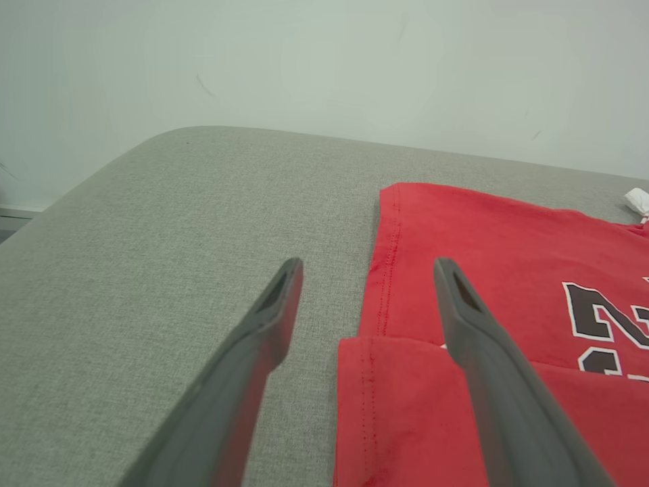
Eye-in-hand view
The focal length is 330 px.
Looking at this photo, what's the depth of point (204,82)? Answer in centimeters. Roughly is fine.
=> 55 cm
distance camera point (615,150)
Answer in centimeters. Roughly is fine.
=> 53 cm
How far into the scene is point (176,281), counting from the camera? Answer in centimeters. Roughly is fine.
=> 24 cm
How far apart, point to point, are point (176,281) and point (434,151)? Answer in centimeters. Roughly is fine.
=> 34 cm
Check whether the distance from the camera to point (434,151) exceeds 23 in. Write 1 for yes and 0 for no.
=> 0
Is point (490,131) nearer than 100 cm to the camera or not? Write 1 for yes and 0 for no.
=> 1
